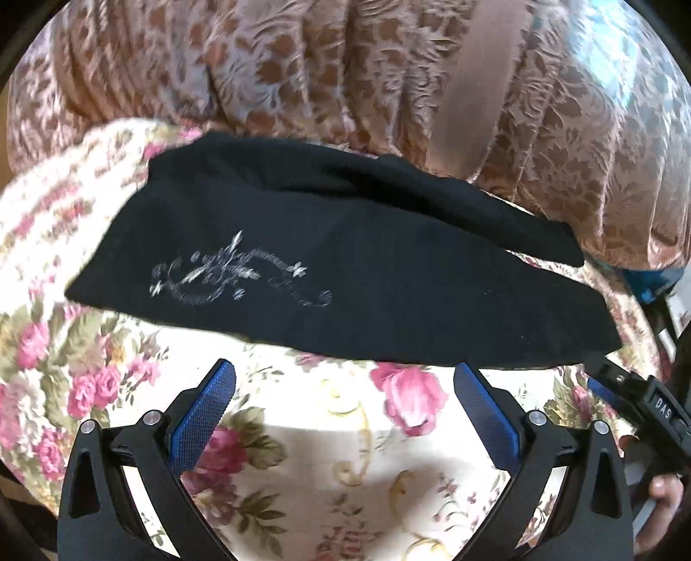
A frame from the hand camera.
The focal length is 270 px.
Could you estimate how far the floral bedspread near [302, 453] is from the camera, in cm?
13.2 cm.
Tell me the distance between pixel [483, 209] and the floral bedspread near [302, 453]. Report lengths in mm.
375 mm.
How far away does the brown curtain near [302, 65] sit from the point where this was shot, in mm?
315 mm.
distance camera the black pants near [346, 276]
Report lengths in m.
0.220 m.
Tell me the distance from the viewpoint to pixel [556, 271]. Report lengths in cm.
39.6 cm.
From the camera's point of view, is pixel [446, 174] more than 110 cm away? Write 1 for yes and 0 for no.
0
